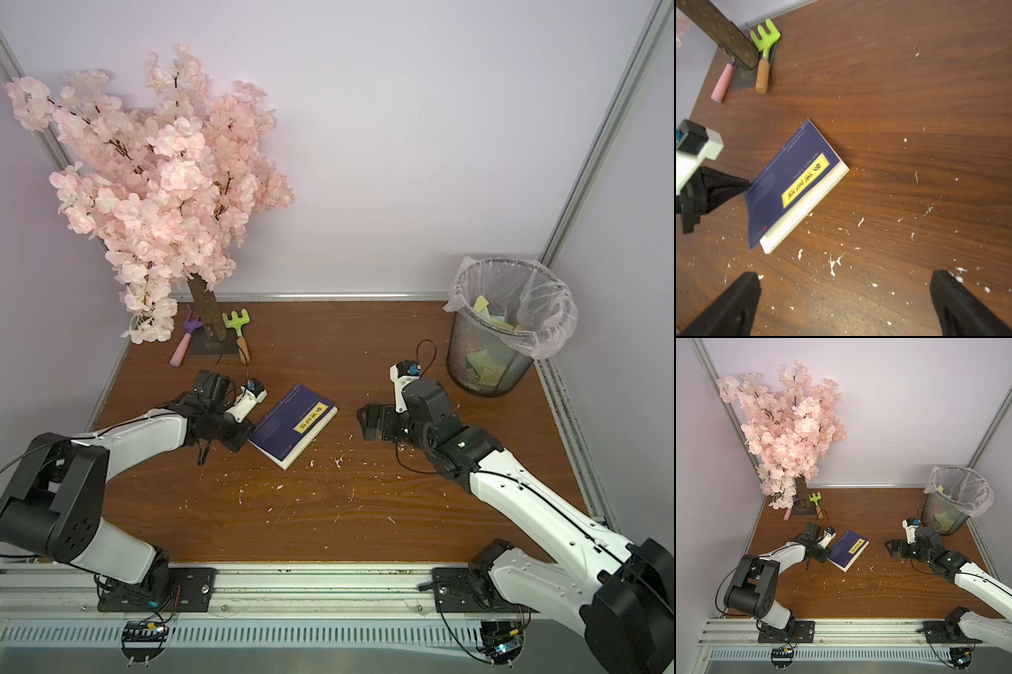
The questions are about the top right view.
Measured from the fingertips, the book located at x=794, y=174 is 25.0 centimeters away.
